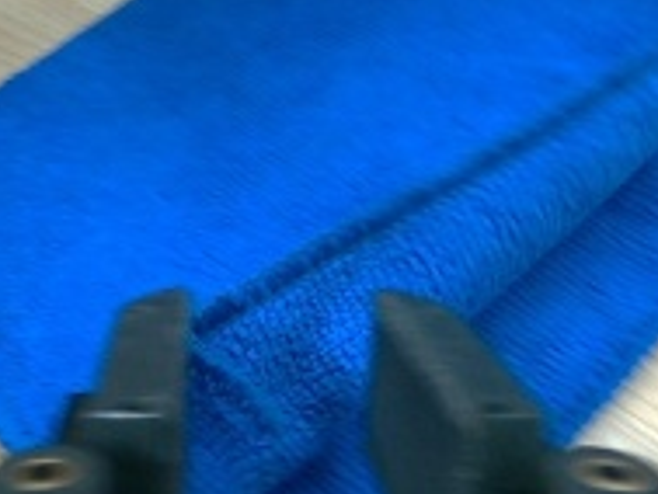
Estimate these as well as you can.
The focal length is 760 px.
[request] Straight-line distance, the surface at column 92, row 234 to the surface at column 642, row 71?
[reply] 12.1 centimeters.
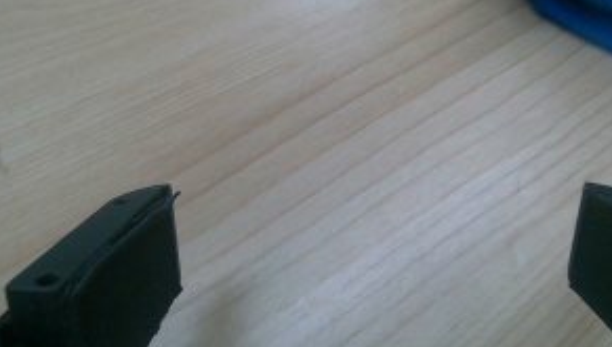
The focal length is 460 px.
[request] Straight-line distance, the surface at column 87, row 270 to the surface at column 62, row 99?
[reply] 11.0 centimeters.
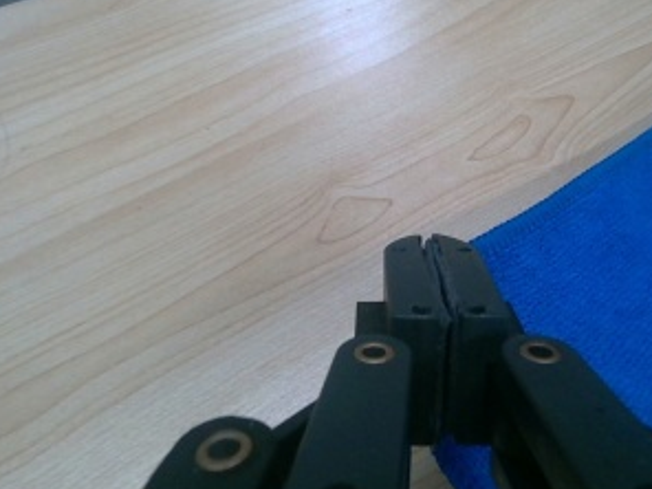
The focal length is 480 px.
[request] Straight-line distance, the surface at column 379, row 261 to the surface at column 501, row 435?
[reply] 9.3 centimeters.
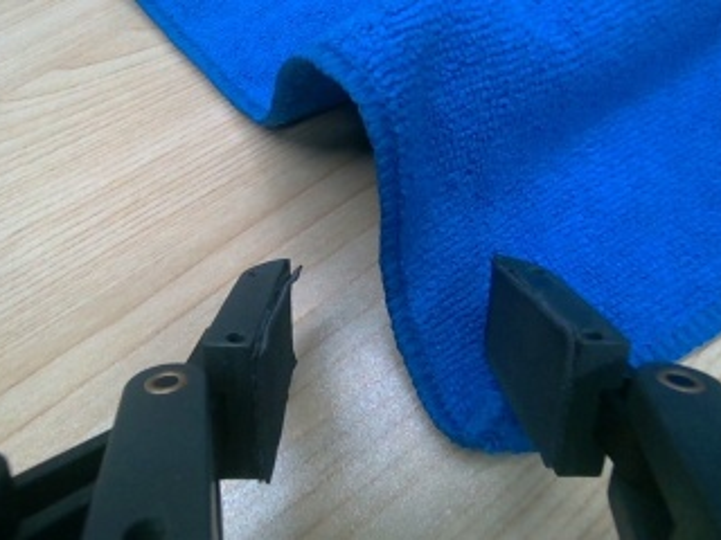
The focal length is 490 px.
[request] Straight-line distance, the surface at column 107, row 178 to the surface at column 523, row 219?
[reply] 11.8 centimeters.
